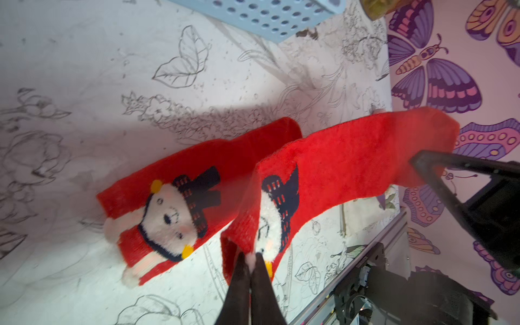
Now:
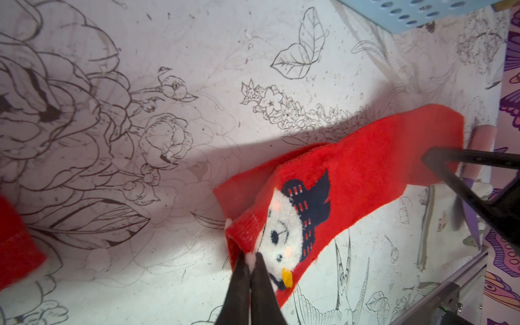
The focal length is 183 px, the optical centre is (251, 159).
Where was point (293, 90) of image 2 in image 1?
[181, 97]
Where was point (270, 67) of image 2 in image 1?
[152, 79]
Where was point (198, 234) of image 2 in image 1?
[90, 241]
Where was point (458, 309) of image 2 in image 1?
[386, 264]
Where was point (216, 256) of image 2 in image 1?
[116, 259]
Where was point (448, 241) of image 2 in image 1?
[365, 207]
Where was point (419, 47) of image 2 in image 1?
[306, 52]
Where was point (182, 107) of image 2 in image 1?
[53, 123]
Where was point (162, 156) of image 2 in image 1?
[33, 172]
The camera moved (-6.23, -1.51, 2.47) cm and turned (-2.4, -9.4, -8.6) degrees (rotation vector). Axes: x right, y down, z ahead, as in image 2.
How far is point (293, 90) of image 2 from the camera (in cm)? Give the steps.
Match in image 1: (181, 97)
Lens distortion: small
Corrected for the turn = (181, 97) rotated by (2.4, 9.4, 8.6) degrees = (223, 84)
Shift in x = 223 - 293 = -70 px
Pixels from centre = 223 - 251 = -28 px
Depth = (focal length * move right - pixels from centre * move ahead) / shift = (183 * (-6.23) - (-28) * 2.47) / (-70) = (-1140.09 - (-69.16)) / (-70) = -1070.93 / (-70) = 15.3 cm
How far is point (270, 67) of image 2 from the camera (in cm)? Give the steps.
Match in image 1: (152, 79)
Lens distortion: small, but non-square pixels can throw off triangulation
Depth: about 14.0 cm
